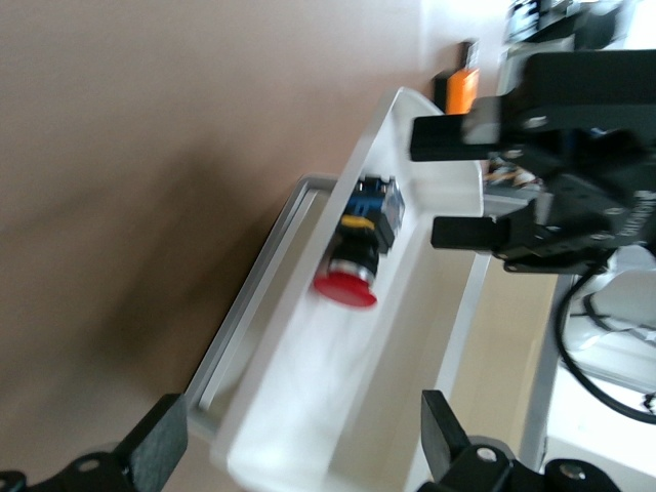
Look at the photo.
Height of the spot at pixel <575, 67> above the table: 25.8 centimeters
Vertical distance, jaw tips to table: 19.4 centimeters
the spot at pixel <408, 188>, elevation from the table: 14.2 centimeters
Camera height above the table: 26.6 centimeters
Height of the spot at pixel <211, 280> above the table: 0.0 centimeters
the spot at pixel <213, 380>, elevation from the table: 2.2 centimeters
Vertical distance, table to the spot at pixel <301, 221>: 2.4 centimeters
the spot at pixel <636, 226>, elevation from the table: 30.3 centimeters
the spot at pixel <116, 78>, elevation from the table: 0.0 centimeters
